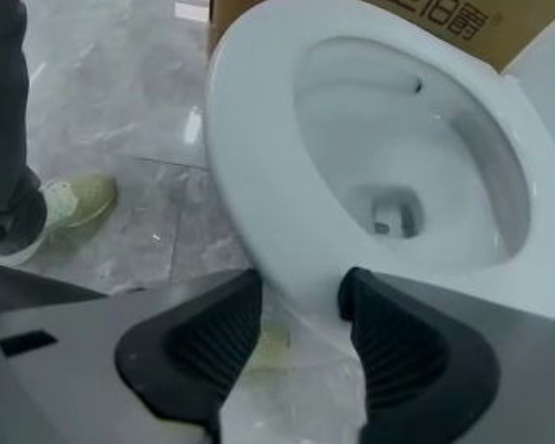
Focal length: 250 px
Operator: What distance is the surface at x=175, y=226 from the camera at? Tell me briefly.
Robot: From the viewpoint of this photo, the surface at x=175, y=226 is 20.0 in away.
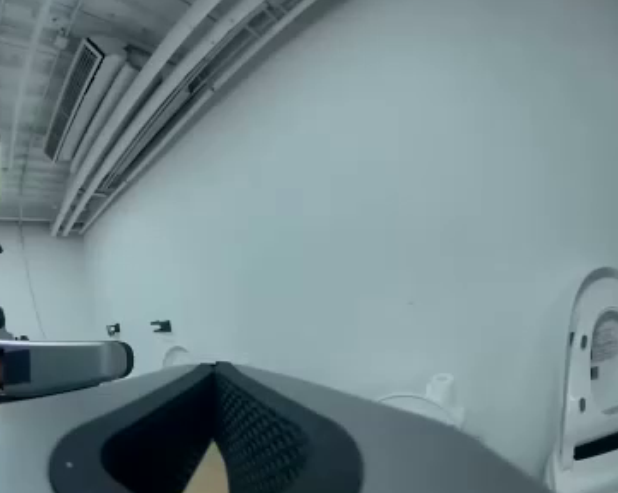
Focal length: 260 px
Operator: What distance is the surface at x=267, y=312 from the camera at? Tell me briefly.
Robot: From the viewpoint of this photo, the surface at x=267, y=312 is 53.0 in away.
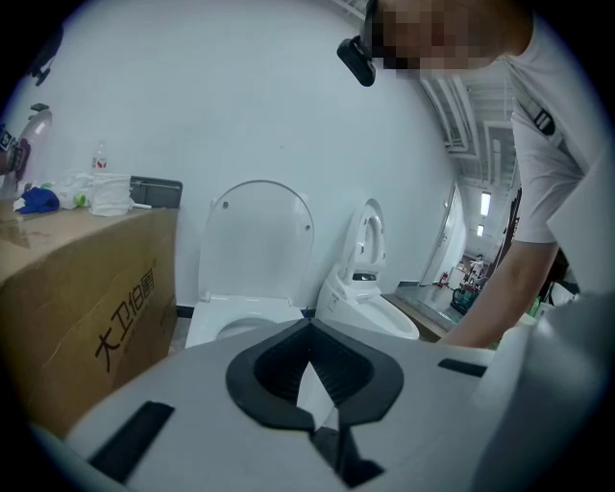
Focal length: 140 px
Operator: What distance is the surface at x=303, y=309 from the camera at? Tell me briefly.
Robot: From the viewpoint of this photo, the surface at x=303, y=309 is 41.6 in away.
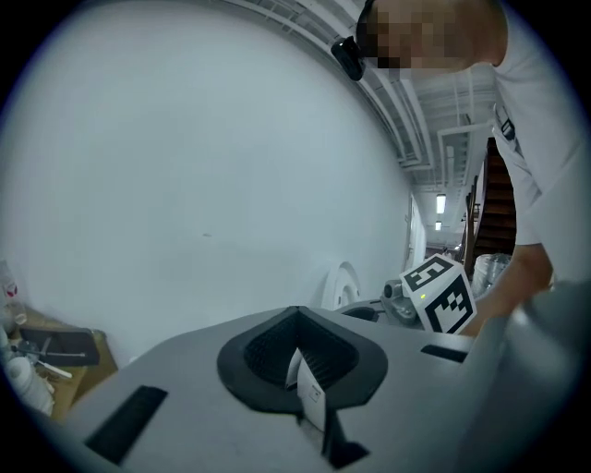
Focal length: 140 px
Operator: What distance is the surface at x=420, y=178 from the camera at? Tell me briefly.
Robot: From the viewpoint of this photo, the surface at x=420, y=178 is 79.6 in away.
